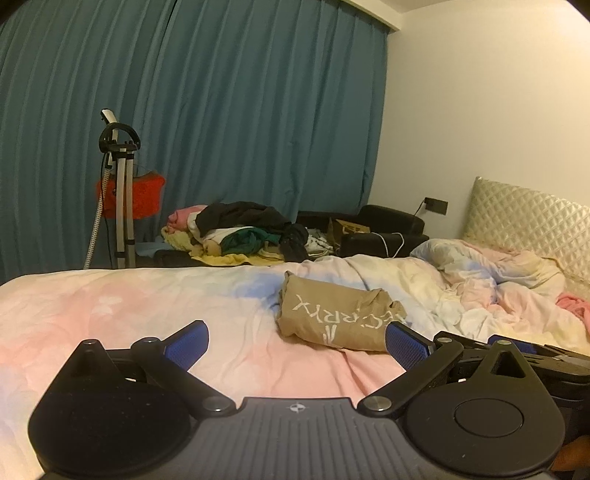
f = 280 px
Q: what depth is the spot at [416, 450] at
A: 0.041 m
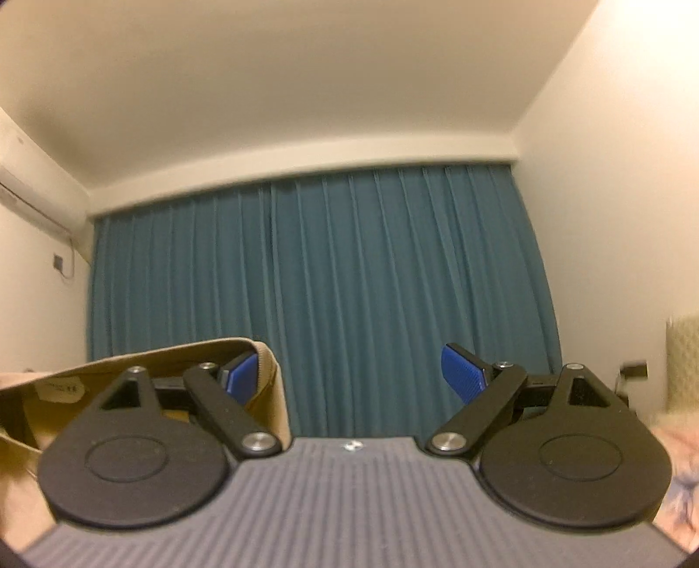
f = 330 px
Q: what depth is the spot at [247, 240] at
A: 1.902 m
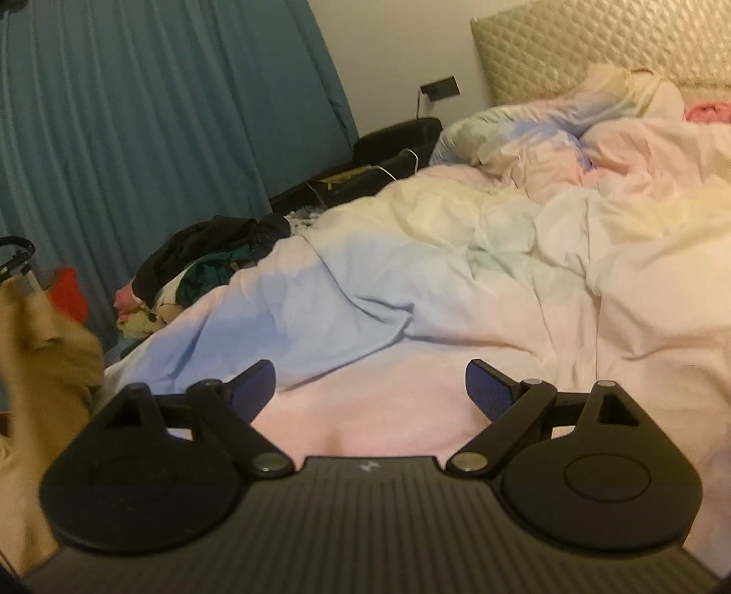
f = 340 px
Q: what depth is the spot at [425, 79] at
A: 1.236 m
